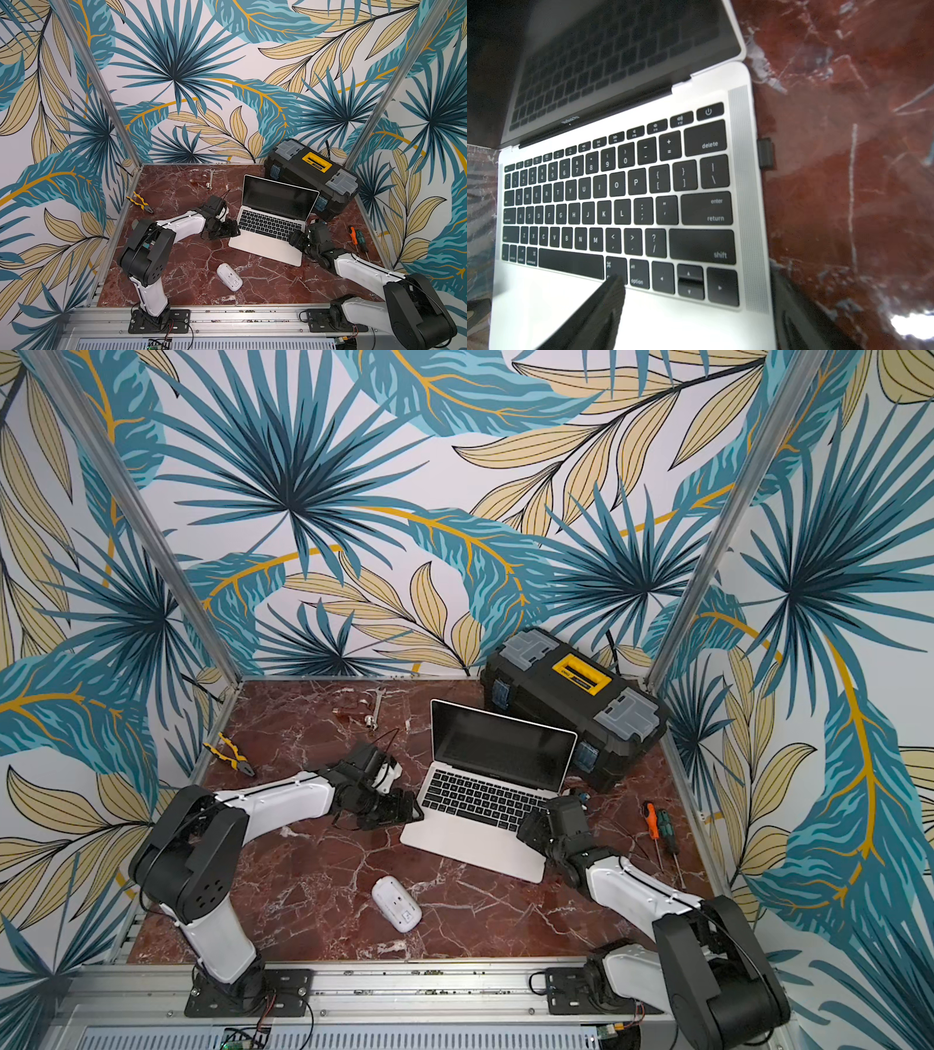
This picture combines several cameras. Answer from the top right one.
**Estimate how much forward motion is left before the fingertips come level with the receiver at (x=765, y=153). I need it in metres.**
0.029

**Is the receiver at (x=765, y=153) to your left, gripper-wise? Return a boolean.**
False

